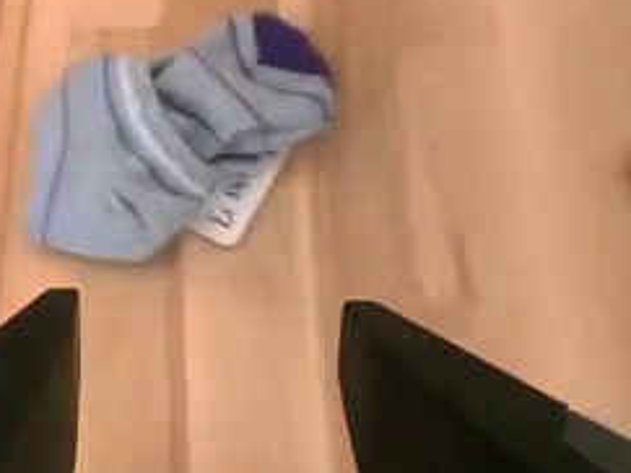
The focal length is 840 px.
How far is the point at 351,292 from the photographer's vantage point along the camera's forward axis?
1.055 ft

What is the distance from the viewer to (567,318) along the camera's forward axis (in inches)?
12.96

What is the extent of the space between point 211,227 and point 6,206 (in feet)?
0.265

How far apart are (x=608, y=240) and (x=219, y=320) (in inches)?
5.77

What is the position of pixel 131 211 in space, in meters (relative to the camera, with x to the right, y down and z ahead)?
(-0.065, -0.008, 0.288)

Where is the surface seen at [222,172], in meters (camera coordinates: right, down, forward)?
(-0.036, -0.024, 0.315)

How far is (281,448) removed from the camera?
30.4 cm

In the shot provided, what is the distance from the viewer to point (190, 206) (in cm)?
30.4

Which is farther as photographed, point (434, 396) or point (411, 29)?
point (411, 29)

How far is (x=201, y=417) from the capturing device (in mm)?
303

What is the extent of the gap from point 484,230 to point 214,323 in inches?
4.20

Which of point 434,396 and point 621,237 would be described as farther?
point 621,237

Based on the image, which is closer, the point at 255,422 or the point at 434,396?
the point at 434,396

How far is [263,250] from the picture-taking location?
32.1cm

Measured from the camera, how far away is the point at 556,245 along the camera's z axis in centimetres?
33.6

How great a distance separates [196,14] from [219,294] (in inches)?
4.65

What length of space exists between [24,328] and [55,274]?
23.0 cm

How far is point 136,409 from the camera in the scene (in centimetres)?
30.0

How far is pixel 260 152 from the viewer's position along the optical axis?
1.041 ft

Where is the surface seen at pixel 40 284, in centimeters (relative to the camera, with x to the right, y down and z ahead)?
(-10.4, 1.9, 30.7)

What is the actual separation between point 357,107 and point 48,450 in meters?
0.273
